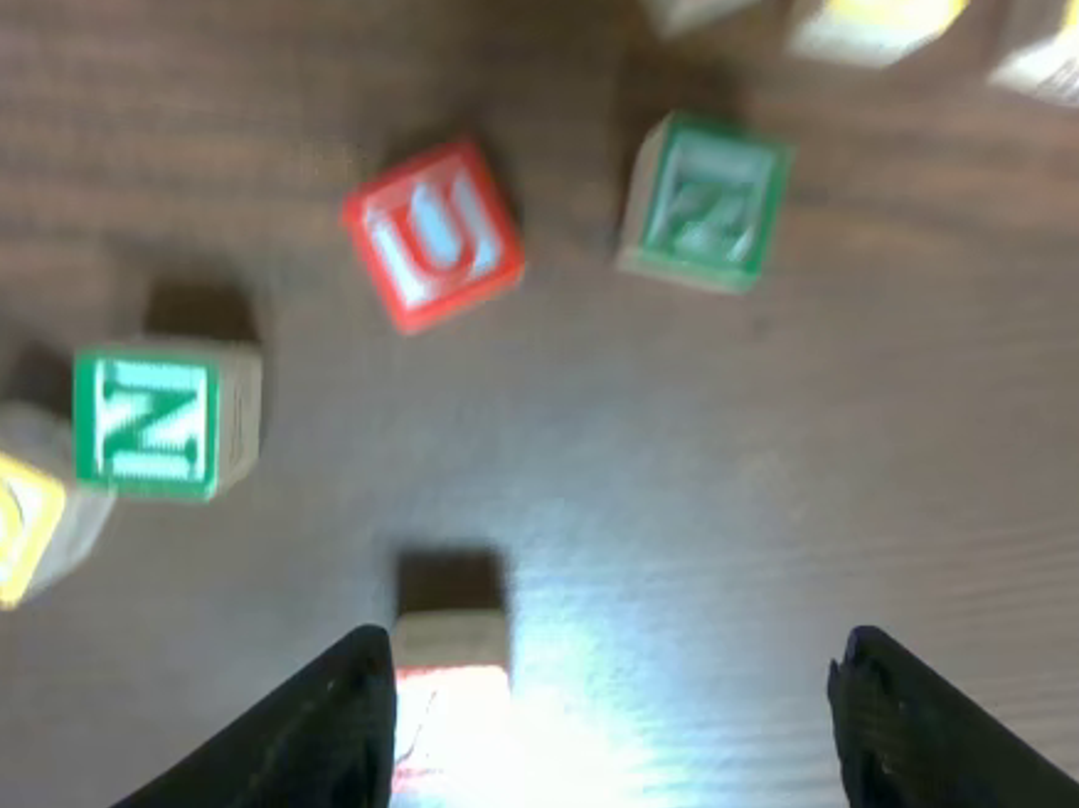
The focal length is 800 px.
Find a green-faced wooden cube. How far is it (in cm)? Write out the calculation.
Position in the image: (163, 390)
Endpoints: (167, 341), (167, 496)
Apparent span = 496 - 341 = 155 px
Real span ~ 3.3 cm
Depth = focal length * real span / apparent span = 800 * 3.3 / 155 = 17.0 cm
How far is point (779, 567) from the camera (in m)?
0.220
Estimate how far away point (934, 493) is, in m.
0.222
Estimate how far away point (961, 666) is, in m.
0.231
